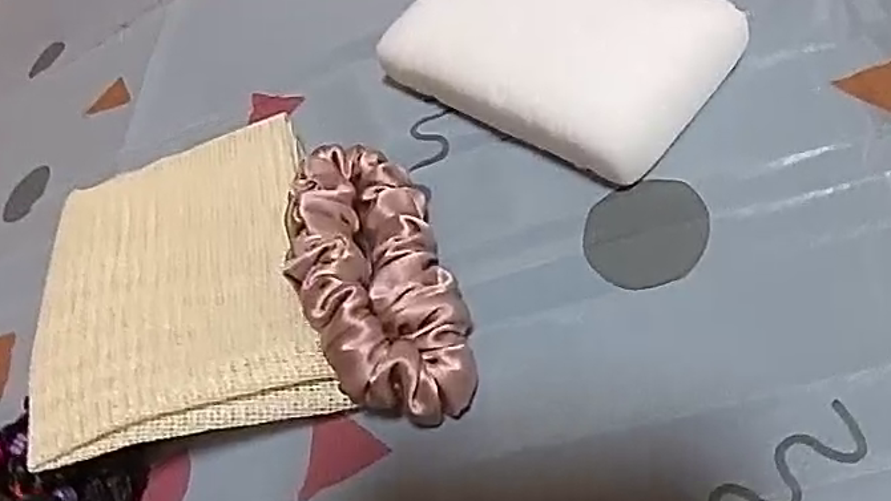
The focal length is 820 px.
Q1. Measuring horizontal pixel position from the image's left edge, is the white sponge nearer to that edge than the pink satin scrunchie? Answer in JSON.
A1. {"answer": "no"}

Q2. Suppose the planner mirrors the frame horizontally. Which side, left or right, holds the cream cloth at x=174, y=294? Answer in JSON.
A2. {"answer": "right"}

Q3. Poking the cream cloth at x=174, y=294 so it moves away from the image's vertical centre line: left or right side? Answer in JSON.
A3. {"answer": "right"}

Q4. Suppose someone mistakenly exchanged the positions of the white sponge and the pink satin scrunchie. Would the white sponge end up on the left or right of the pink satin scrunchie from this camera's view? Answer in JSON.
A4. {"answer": "left"}

